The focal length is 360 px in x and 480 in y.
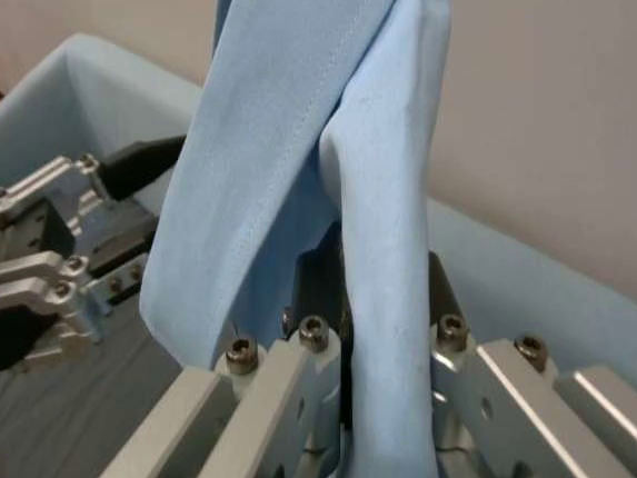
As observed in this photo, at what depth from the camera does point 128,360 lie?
867mm

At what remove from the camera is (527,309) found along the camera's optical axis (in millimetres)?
569

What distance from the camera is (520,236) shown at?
0.615 metres

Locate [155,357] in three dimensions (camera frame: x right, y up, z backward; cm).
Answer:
(-39.1, -21.2, -86.4)

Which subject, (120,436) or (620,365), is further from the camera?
(120,436)

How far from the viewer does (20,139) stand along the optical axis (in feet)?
4.136

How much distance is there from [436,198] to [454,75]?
0.615 feet

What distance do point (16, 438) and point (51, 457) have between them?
0.112 m

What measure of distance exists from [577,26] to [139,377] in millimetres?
946

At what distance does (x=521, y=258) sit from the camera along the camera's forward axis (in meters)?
0.604

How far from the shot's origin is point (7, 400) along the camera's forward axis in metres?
0.836

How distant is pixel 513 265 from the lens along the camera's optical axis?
1.984 ft

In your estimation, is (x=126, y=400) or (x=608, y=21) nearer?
(x=608, y=21)

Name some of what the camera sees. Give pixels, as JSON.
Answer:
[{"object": "cloth", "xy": [391, 260]}]

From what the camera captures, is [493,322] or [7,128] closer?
[493,322]

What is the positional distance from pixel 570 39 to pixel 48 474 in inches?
42.02

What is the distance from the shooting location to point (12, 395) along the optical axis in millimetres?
843

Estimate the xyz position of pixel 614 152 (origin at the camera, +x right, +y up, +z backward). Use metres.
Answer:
(0.402, 0.088, -0.480)
